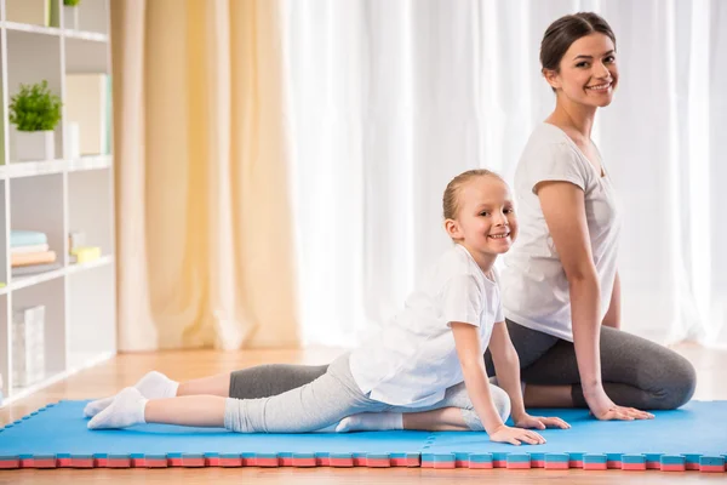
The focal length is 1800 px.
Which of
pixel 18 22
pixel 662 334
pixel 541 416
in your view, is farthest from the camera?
pixel 662 334

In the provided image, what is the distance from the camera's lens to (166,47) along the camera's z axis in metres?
6.54

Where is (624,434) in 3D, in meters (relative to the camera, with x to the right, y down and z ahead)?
(0.58, 0.43, 4.02)

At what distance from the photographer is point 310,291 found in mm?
6691

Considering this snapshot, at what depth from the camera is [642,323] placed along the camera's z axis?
647 cm

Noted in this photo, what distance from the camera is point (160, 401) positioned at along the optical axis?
4171 millimetres

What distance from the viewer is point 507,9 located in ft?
21.1

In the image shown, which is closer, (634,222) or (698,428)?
(698,428)

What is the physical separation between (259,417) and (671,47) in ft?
9.23

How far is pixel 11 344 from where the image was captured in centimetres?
516

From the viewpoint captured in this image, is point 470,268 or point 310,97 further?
point 310,97

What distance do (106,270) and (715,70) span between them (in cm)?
227

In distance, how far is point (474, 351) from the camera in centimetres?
385

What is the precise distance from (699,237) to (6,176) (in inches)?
103

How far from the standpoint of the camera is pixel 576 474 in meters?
3.65

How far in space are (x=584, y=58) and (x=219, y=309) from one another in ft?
8.55

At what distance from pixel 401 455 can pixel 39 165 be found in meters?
2.00

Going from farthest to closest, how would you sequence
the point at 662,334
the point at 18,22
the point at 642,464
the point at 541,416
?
the point at 662,334, the point at 18,22, the point at 541,416, the point at 642,464

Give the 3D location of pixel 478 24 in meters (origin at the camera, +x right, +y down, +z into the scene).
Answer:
(0.41, -0.78, 6.44)

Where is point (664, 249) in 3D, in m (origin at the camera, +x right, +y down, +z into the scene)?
(1.08, 0.02, 6.43)

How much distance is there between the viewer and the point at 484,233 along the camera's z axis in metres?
3.94

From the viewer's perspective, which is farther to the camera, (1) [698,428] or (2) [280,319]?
(2) [280,319]

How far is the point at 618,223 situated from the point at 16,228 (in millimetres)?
2259
